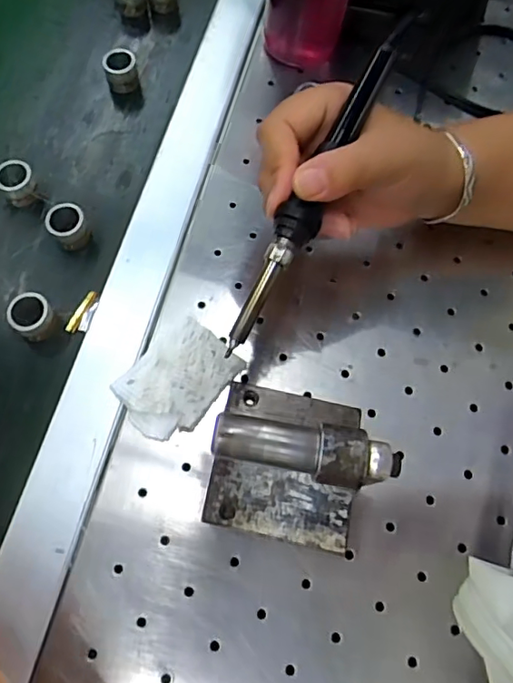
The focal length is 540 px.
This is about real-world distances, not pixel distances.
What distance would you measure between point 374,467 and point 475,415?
0.14 m

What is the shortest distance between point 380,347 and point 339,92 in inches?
6.28

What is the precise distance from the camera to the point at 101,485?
0.32m

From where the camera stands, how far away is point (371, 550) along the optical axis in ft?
1.05

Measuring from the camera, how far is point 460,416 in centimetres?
34.5

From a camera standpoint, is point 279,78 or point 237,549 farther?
point 279,78

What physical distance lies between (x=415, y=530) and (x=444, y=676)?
0.07 m

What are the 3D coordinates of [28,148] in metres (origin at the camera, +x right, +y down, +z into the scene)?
(-0.171, -0.145, 0.384)

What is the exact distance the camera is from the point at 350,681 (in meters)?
0.30

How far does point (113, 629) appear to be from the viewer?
0.974ft

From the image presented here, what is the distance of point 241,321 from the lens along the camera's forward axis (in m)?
0.25

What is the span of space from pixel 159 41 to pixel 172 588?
407mm

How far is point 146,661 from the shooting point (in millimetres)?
295

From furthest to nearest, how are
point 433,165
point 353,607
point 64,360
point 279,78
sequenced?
point 279,78
point 64,360
point 353,607
point 433,165

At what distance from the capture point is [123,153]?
1.272 ft

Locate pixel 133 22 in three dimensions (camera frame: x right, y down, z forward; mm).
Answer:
(-106, -275, 435)

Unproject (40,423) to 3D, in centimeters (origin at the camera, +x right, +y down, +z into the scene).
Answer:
(-13.2, 4.9, 33.1)

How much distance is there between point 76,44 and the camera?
0.42m

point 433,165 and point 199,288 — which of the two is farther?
point 199,288

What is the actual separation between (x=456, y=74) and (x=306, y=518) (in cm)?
36.2

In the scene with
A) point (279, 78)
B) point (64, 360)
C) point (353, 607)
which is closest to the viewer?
point (353, 607)

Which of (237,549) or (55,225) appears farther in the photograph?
(55,225)

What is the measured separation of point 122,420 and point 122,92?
260mm
